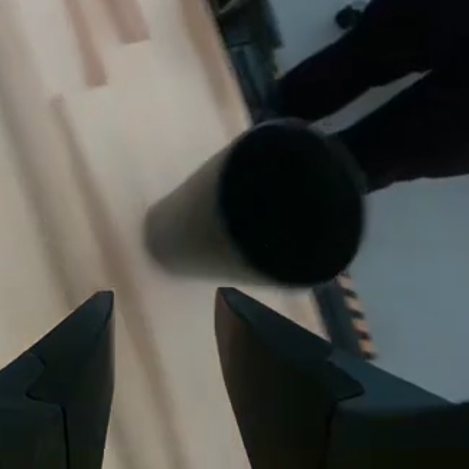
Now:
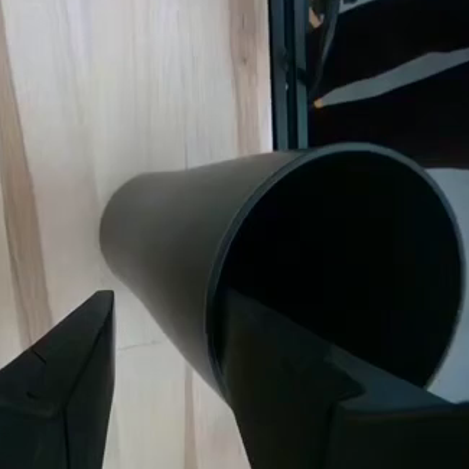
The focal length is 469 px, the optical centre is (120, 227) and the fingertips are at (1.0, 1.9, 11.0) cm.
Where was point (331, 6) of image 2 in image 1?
[269, 54]
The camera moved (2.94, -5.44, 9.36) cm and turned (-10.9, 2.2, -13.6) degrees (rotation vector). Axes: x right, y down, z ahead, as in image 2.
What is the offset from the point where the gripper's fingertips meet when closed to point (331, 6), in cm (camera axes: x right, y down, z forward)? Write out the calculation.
Match in image 1: (269, 54)
Lens distortion: small, but the shift is too small to rely on once the turn is undone
Estimated depth ≈ 24.8 cm
Right of the camera ≈ 11.3 cm
Down from the camera ≈ -11.8 cm
Offset = (right, down, depth) - fingertips = (11.3, -11.8, 24.8) - (1.0, 1.9, 11.0) = (10.3, -13.7, 13.8) cm
If I closed now, would that point be between the fingertips? no
